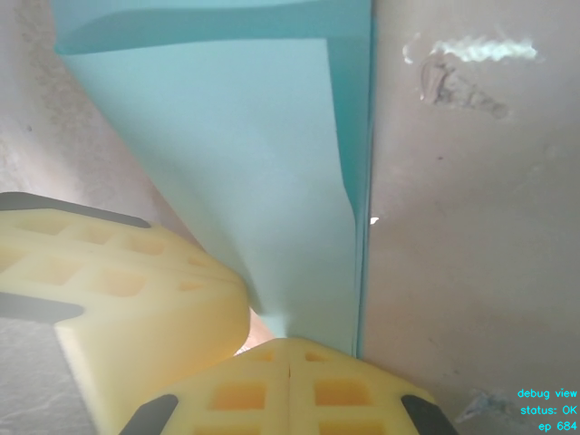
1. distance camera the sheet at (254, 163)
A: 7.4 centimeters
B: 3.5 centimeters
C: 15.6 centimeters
A
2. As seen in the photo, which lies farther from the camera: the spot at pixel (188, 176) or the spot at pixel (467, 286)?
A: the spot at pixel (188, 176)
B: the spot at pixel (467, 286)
A
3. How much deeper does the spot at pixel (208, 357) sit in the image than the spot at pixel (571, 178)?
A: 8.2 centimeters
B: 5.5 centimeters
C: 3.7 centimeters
C
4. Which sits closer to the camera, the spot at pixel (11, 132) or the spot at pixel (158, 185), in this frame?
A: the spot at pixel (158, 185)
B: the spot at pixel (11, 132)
A
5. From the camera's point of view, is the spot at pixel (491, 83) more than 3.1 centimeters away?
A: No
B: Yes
B
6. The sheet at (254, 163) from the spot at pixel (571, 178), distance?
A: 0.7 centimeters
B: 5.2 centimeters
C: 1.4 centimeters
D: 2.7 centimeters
B
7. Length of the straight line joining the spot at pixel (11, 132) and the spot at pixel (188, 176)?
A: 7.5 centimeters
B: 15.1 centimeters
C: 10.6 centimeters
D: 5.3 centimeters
B
